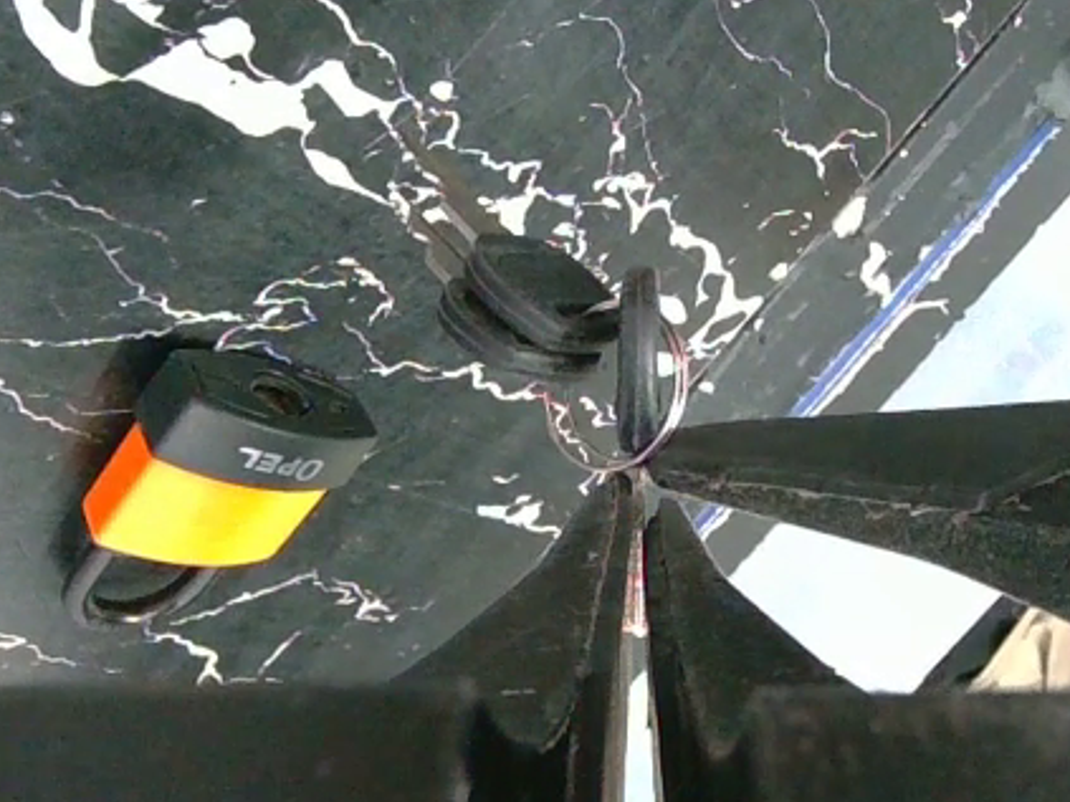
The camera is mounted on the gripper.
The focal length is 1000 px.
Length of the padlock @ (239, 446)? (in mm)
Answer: Approximately 71 millimetres.
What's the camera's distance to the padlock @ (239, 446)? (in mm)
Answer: It's roughly 189 millimetres from the lens.
